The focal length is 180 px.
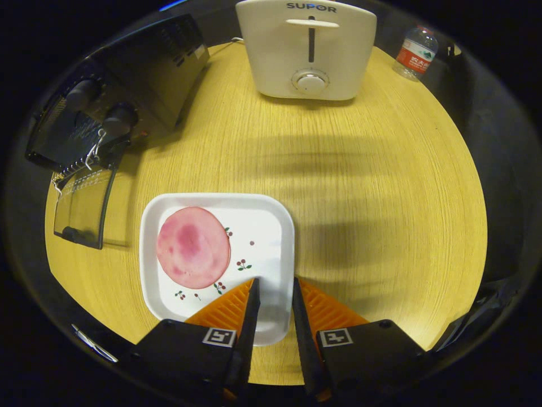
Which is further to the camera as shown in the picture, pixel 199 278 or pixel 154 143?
pixel 154 143

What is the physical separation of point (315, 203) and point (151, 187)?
7.22 inches

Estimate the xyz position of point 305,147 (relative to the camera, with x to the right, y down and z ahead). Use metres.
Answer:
(0.033, -0.063, 0.167)

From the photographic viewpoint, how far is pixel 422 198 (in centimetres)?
13.8

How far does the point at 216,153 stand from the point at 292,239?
124 millimetres

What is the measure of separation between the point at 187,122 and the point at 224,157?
96 mm

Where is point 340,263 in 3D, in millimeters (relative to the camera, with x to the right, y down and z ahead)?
(59, 59, 139)

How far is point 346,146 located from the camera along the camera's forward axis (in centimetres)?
16.2

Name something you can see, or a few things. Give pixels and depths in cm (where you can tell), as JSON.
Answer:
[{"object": "clear plastic water bottle", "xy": [415, 53]}, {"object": "round wooden table", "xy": [381, 186], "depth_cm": 14.8}, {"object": "cream pop-up toaster", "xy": [307, 47]}]

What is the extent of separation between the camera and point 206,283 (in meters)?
0.14

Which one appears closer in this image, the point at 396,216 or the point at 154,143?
the point at 396,216

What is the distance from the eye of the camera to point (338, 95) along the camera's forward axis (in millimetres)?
165

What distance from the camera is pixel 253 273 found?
144 mm

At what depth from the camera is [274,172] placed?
0.17 metres

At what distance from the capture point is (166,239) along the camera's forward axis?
0.15 m

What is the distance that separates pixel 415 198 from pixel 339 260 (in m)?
0.11

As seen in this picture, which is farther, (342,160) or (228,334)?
(342,160)

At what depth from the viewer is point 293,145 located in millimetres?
168
